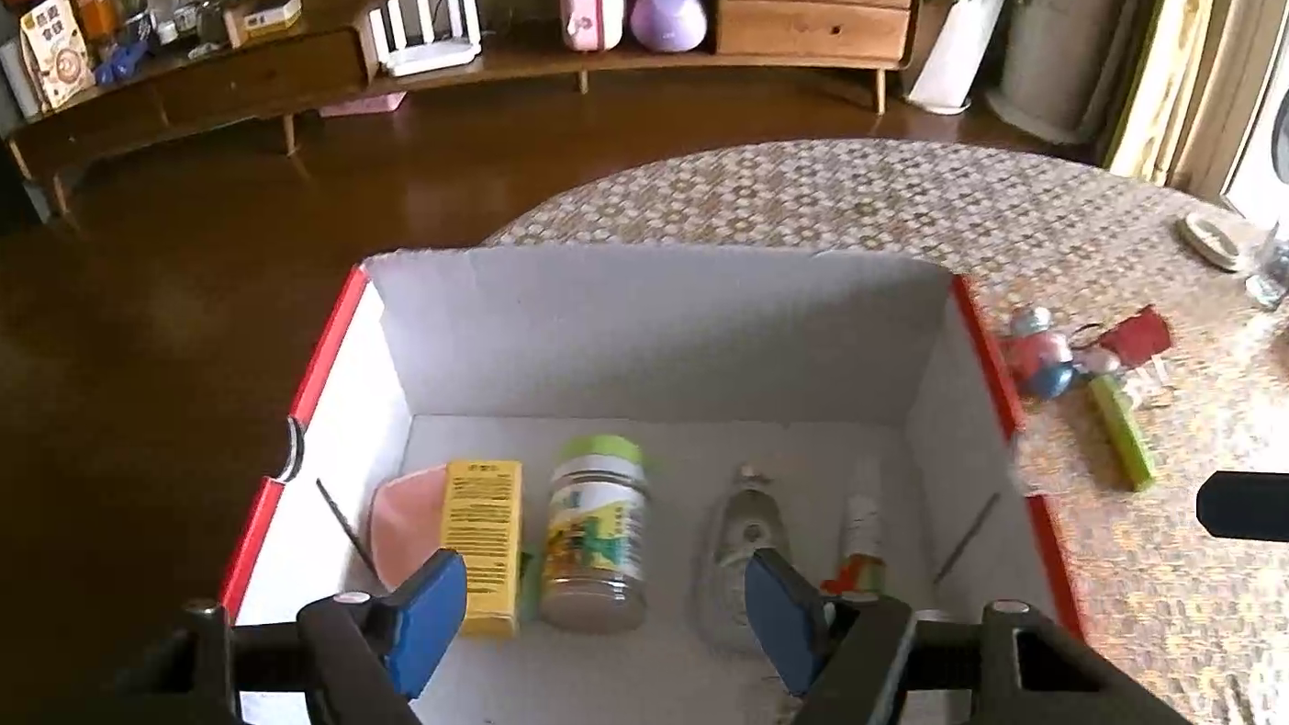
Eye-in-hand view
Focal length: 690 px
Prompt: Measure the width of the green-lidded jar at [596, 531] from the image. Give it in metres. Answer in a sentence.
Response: The breadth of the green-lidded jar at [596, 531] is about 0.040 metres.

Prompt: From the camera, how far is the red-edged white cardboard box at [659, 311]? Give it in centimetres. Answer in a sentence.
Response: Looking through the camera, the red-edged white cardboard box at [659, 311] is about 31.4 centimetres away.

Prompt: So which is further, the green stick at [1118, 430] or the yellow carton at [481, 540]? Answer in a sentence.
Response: Between the green stick at [1118, 430] and the yellow carton at [481, 540], the more distant from the lens is the green stick.

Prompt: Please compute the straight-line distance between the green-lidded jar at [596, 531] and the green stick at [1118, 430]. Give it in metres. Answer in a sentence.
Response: The green-lidded jar at [596, 531] and the green stick at [1118, 430] sit about 0.323 metres from each other.

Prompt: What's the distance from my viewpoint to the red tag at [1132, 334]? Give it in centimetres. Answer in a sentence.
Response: The red tag at [1132, 334] has a depth from the camera of 35.2 centimetres.

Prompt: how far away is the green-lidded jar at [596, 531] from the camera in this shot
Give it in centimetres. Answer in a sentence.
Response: The depth of the green-lidded jar at [596, 531] is 27.6 centimetres.

